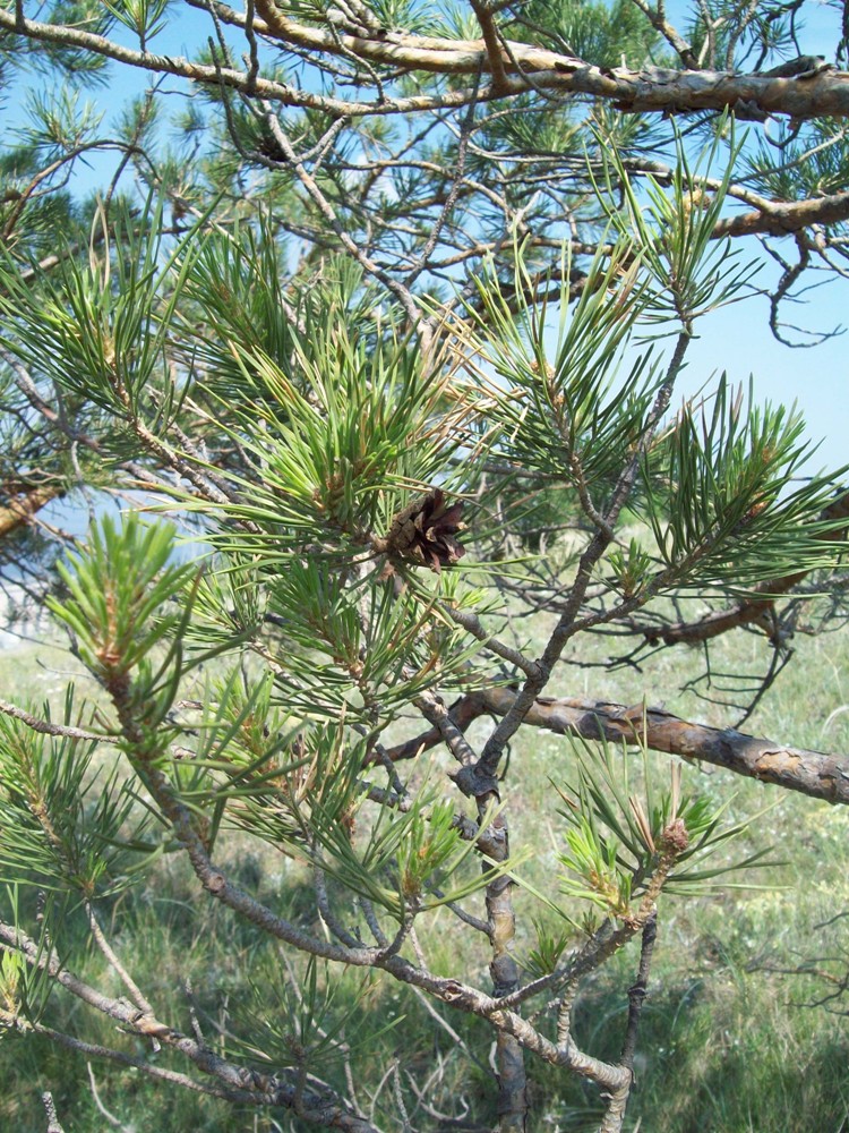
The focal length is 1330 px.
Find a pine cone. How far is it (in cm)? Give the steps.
Pixel: (427, 531)
Endpoints: (389, 552), (462, 511)
Apparent size = √((462 - 389)² + (552 - 511)²) = 84 px
Actual size ≈ 4.2 cm
Distance from the camera = focal length · actual size / apparent size = 1330 · 4.2 / 84 = 66.5 cm
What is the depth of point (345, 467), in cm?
65.1
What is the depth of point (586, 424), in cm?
73.6
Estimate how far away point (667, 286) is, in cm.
76.1
